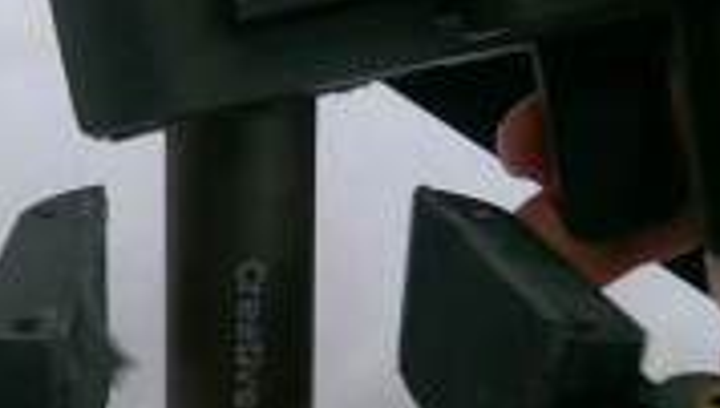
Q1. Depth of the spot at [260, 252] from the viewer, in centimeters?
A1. About 9.4 centimeters

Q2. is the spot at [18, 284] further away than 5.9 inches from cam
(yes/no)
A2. No

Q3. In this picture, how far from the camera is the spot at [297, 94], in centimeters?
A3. About 8.2 centimeters

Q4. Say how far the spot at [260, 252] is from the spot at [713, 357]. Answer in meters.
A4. About 0.298 meters

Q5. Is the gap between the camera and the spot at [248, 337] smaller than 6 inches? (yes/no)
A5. Yes

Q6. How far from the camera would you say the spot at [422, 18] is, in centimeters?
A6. About 8.5 centimeters

